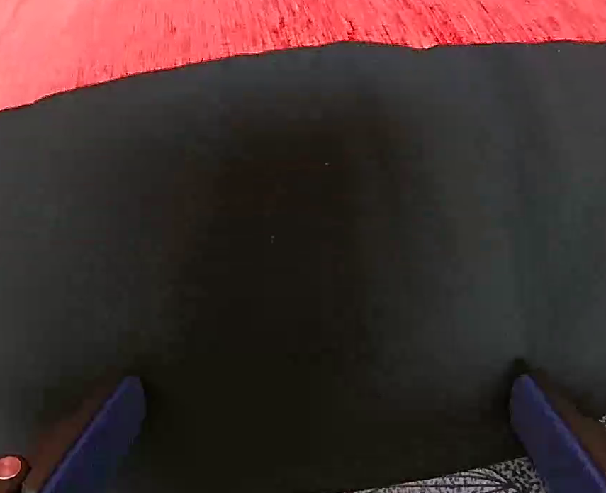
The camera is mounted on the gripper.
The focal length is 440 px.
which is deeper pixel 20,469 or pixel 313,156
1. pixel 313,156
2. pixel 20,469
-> 1
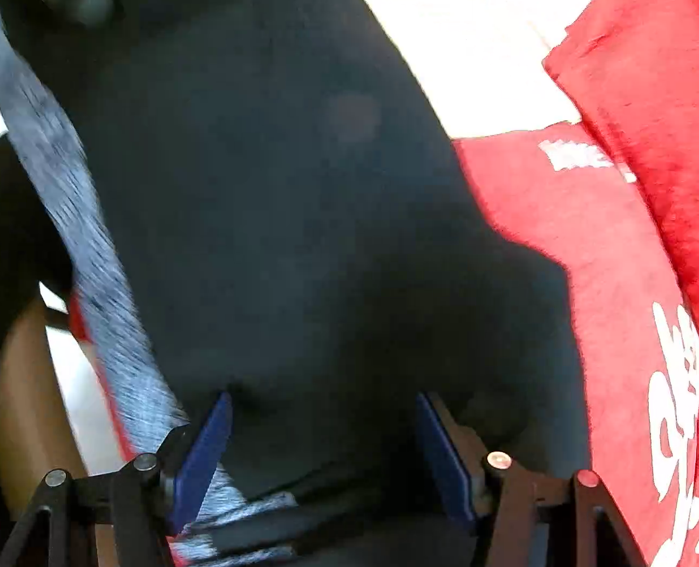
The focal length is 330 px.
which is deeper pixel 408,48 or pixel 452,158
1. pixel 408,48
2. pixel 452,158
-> 1
